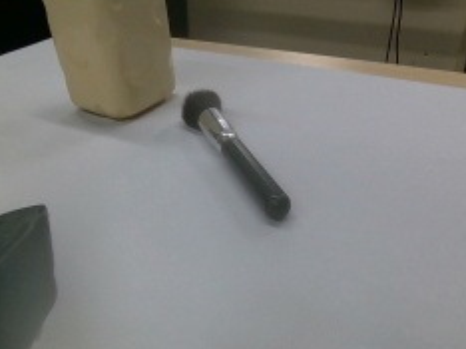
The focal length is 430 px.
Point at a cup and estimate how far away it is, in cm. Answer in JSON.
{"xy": [104, 6], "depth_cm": 32.7}
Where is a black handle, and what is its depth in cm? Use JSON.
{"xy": [273, 198], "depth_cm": 24.9}
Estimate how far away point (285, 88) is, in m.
0.418
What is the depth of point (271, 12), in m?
1.589
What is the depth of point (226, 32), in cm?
173.1
